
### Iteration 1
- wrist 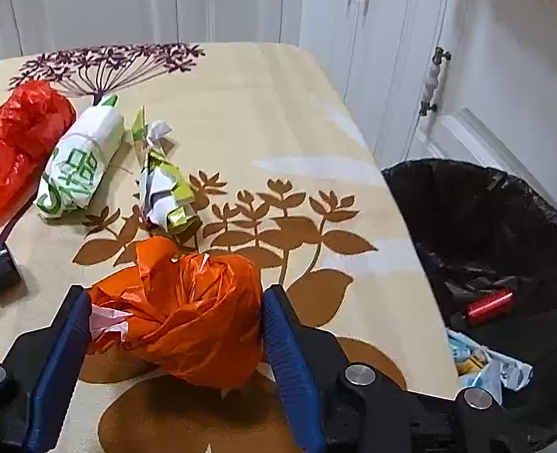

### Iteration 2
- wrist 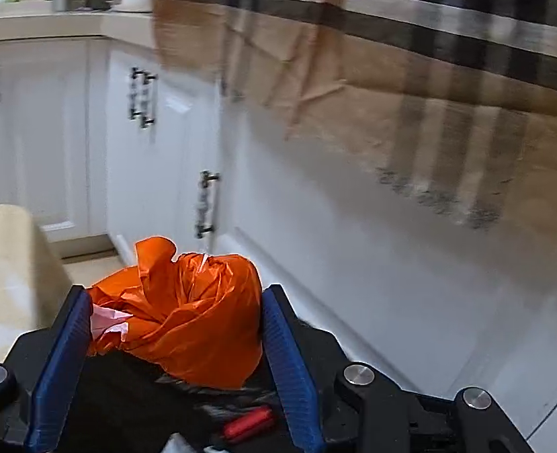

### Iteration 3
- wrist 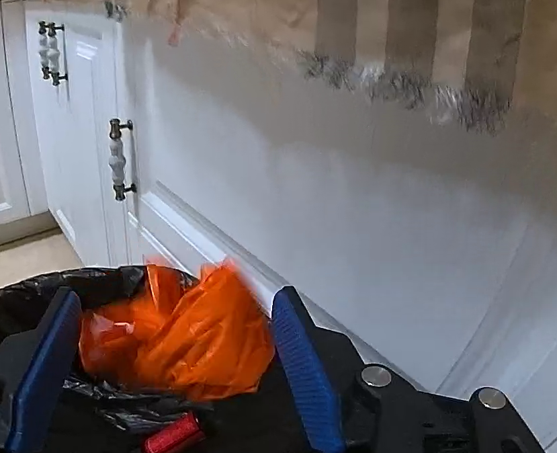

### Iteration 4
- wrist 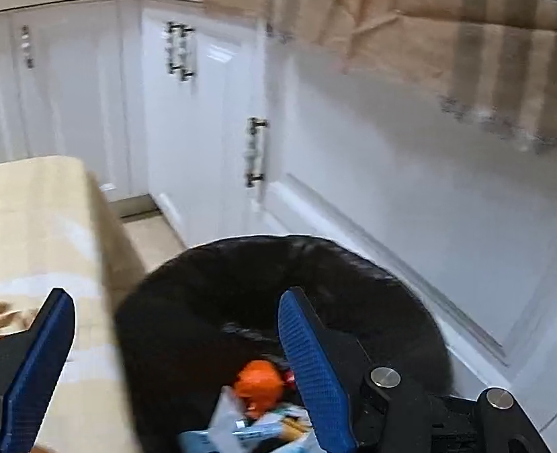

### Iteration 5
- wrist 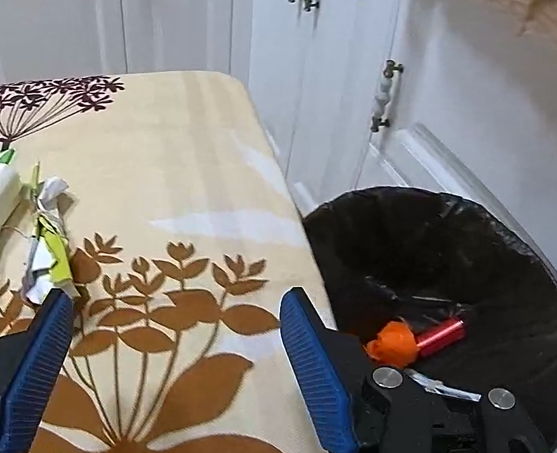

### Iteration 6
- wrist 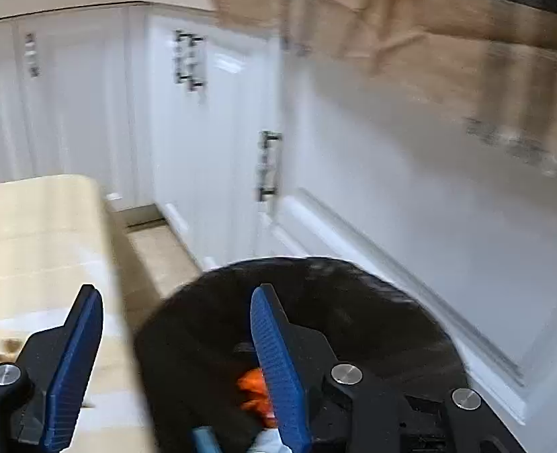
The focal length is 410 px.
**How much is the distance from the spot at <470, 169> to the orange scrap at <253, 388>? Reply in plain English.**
The Euclidean distance from the spot at <470, 169> to the orange scrap at <253, 388> measures 28.5 centimetres.

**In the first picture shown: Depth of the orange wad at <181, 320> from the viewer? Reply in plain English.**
The camera sees the orange wad at <181, 320> at a depth of 10.5 centimetres.

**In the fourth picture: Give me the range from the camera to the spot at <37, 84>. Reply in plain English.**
The distance from the camera to the spot at <37, 84> is 90.3 centimetres.

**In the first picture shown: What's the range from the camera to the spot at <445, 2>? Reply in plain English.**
The spot at <445, 2> appears at a camera distance of 53.5 centimetres.

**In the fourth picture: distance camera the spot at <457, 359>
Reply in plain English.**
Seen from the camera, the spot at <457, 359> lies at a depth of 41.5 centimetres.

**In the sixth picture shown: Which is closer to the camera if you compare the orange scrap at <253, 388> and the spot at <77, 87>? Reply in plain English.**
Weighing the orange scrap at <253, 388> against the spot at <77, 87> for camera distance, the nearer is the orange scrap at <253, 388>.

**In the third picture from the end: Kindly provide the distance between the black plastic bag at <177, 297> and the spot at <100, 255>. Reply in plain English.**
The actual distance between the black plastic bag at <177, 297> and the spot at <100, 255> is close to 12.8 centimetres.

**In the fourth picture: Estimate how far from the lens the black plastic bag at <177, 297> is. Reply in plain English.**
The black plastic bag at <177, 297> sits 36.7 centimetres from the camera.

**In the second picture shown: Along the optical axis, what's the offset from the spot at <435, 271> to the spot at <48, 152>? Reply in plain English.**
The depth offset of the spot at <48, 152> relative to the spot at <435, 271> is 65.1 centimetres.

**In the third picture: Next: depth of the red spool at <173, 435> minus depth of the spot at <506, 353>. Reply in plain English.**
The depth of the red spool at <173, 435> exceeds that of the spot at <506, 353> by 4.5 centimetres.

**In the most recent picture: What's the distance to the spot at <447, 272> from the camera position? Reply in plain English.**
Measured from the camera, the spot at <447, 272> is 41.6 centimetres away.

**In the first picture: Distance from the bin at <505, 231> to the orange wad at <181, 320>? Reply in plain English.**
Measured point to point, the orange wad at <181, 320> and the bin at <505, 231> are 39.7 centimetres apart.

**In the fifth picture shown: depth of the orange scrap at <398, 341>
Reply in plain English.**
Seen from the camera, the orange scrap at <398, 341> lies at a depth of 34.4 centimetres.

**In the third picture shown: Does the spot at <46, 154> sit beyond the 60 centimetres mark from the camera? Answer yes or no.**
yes

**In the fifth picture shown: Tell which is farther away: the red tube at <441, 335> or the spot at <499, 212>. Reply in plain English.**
Checking the red tube at <441, 335> against the spot at <499, 212>, the farther from the camera turns out to be the spot at <499, 212>.

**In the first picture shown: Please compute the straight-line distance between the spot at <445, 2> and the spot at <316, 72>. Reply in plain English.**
Taking depth into account, the spot at <445, 2> and the spot at <316, 72> are 38.1 centimetres apart.

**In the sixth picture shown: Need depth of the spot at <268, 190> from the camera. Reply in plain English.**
The scene depth at the spot at <268, 190> is 65.9 centimetres.

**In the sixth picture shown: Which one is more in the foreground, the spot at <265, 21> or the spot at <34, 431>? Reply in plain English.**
Measured from the camera, the closer of the spot at <265, 21> and the spot at <34, 431> is the spot at <34, 431>.

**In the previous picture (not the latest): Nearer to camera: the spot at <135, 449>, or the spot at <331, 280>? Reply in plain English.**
Weighing the spot at <135, 449> against the spot at <331, 280> for camera distance, the nearer is the spot at <135, 449>.

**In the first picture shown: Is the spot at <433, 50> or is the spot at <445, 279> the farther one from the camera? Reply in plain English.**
In terms of distance to the camera, between the spot at <433, 50> and the spot at <445, 279> the larger belongs to the spot at <433, 50>.

